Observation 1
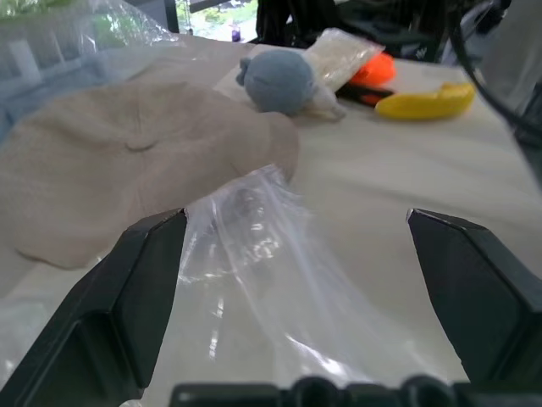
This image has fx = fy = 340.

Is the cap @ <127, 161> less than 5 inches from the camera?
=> No.
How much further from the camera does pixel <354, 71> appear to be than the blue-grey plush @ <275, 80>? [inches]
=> Around 2.5 inches, I think.
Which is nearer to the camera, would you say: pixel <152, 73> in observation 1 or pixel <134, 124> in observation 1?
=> Going with pixel <134, 124> in observation 1.
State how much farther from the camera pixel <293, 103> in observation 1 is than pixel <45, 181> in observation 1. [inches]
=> 5.3 inches, approximately.
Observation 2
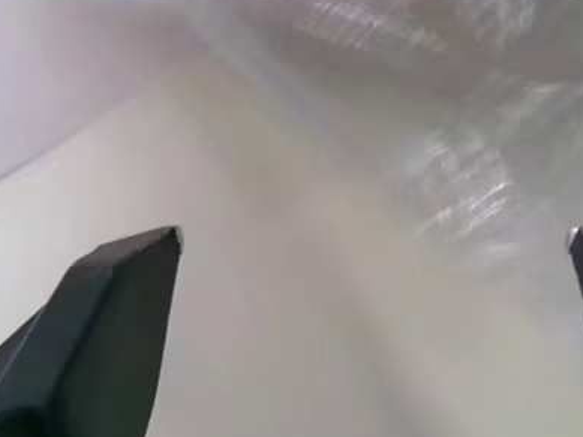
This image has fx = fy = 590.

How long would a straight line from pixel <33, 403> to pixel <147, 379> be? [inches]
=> The distance is about 1.0 inches.
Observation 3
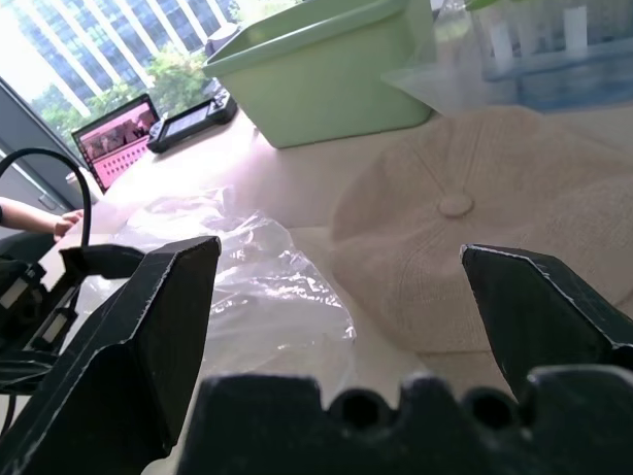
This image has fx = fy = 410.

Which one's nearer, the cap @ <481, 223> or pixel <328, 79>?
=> The cap @ <481, 223> is closer.
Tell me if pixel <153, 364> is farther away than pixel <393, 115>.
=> No.
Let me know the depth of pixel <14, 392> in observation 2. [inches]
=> Depth: 2.5 inches.
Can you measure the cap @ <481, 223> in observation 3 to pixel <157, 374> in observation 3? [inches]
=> Around 8.0 inches, point to point.
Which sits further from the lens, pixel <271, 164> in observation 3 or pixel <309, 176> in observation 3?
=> I'd go with pixel <271, 164> in observation 3.
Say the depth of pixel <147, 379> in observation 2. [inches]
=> Around 3.4 inches.
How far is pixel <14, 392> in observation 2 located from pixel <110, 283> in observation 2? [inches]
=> Somewhere around 0.7 inches.
